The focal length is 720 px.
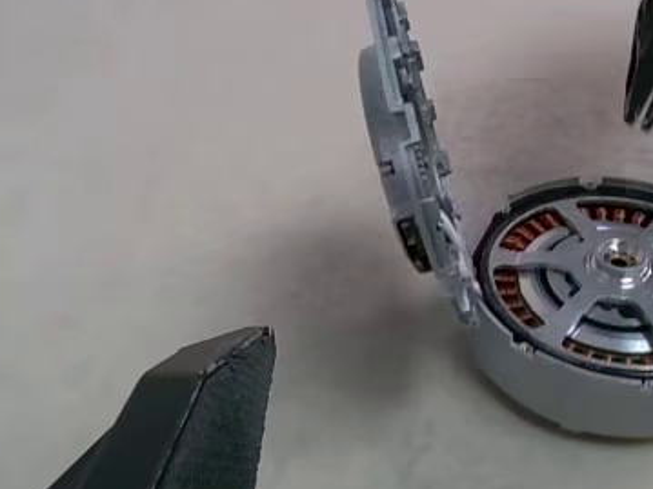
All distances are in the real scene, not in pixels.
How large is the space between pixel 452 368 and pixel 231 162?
14.1 cm

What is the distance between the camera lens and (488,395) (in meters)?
0.200

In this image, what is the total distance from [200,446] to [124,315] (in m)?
0.173

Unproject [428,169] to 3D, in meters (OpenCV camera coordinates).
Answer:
(0.023, -0.016, 0.161)

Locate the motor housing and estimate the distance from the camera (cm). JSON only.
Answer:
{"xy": [572, 389], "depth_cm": 17.9}

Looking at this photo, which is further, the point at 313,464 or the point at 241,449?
the point at 313,464

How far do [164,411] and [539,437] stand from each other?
0.457ft

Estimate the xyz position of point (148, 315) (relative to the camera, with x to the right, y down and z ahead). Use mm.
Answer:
(-56, 23, 237)

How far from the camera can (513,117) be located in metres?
0.319

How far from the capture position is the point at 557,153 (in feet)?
0.965

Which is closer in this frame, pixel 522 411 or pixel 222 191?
pixel 522 411

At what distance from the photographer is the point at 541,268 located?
20.8 cm

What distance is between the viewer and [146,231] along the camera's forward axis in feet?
0.894

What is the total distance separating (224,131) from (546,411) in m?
0.196

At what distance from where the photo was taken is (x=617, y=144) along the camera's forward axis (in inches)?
11.60

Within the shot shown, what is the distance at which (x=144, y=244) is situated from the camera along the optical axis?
0.875 ft

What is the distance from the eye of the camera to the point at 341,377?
21.0 cm

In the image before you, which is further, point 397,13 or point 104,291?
point 104,291
